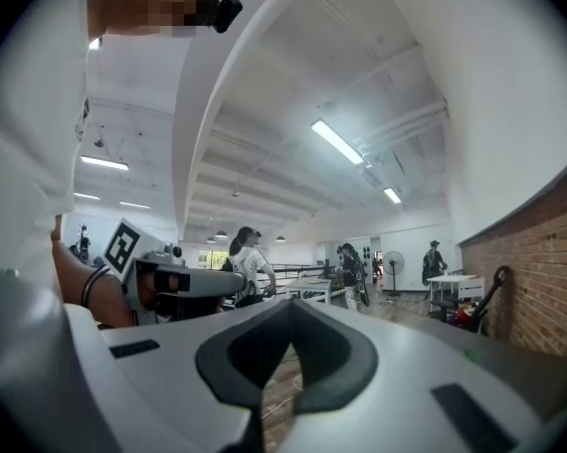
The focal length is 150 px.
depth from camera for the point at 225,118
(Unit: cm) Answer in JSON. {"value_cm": 220.8}
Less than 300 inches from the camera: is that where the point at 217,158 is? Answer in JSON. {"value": true}
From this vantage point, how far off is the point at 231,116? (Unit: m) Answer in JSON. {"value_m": 2.199}
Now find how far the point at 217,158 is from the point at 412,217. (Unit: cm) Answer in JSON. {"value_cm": 640.7}
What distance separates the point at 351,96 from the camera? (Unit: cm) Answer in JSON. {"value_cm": 156.7}
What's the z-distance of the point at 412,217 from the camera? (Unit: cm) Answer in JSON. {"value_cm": 422.9}
